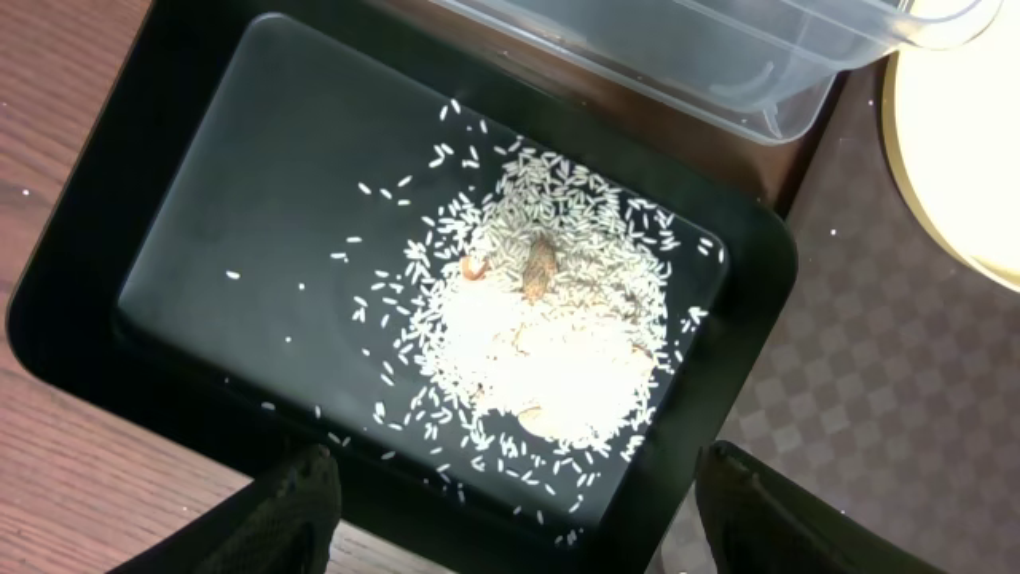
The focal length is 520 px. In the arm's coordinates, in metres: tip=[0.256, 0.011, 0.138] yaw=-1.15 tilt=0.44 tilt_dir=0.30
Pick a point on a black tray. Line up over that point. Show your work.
Black tray: pixel (168, 393)
Going straight down, the gripper lands at: (493, 354)
Gap right in the picture ≈ -0.145 m
Gap up in the picture ≈ -0.017 m
Picture right, in the arm's axes = (cos(yaw), sin(yaw)) = (cos(-1.15), sin(-1.15)) = (0.408, -0.913)
Picture up, in the arm's axes = (-sin(yaw), cos(yaw)) = (0.913, 0.408)
Move = gap right × picture right + gap up × picture up = -0.145 × (0.408, -0.913) + (-0.017) × (0.913, 0.408) = (-0.075, 0.125) m
New position = tip + move = (0.256, 0.011) + (-0.075, 0.125) = (0.181, 0.136) m
Length of the move = √((-0.075)² + 0.125²) = 0.146 m
Already lined up (within 0.02 m)? 0.146 ≥ 0.02, so no
